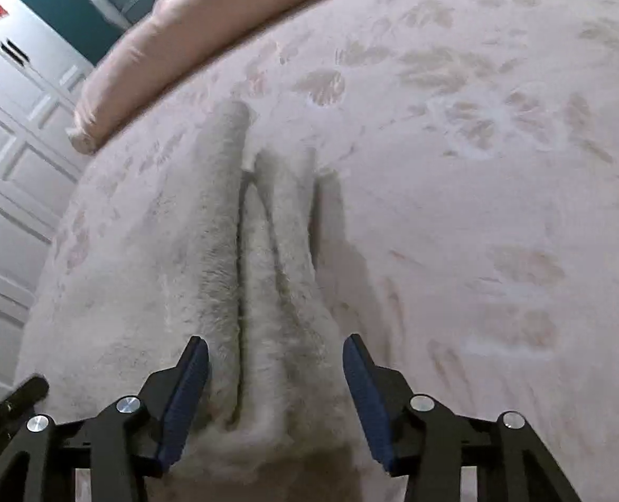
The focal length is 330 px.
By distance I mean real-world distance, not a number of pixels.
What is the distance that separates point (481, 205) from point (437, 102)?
115 millimetres

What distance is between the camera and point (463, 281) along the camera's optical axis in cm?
15.9

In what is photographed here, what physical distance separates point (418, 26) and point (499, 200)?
28.8 cm

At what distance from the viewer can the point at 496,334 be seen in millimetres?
137

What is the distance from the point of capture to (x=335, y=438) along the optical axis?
0.465 ft

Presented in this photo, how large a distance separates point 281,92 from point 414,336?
1.113 ft

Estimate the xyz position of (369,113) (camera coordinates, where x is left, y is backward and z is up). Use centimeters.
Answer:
(-5.6, -27.3, 12.4)

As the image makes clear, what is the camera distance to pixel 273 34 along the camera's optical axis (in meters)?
0.54

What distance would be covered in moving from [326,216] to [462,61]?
21.5 centimetres

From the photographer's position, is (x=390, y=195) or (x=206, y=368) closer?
(x=206, y=368)

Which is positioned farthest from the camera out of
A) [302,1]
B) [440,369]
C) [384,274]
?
[302,1]

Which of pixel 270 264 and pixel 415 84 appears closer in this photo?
pixel 270 264

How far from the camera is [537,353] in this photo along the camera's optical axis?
4.77 inches

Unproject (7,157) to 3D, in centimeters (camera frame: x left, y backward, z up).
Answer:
(128.0, -89.6, 42.5)

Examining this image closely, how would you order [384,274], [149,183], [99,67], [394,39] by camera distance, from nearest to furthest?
1. [384,274]
2. [394,39]
3. [149,183]
4. [99,67]

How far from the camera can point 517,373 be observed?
0.12 m

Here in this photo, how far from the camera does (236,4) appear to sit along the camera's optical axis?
1.808 ft

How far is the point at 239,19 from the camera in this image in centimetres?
58.0

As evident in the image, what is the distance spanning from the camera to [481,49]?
249 mm

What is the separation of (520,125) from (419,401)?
21.8 centimetres

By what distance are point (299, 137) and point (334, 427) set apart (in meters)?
0.26

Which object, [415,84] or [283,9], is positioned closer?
[415,84]

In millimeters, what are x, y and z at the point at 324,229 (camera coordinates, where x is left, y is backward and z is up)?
(-10, -223, 15)
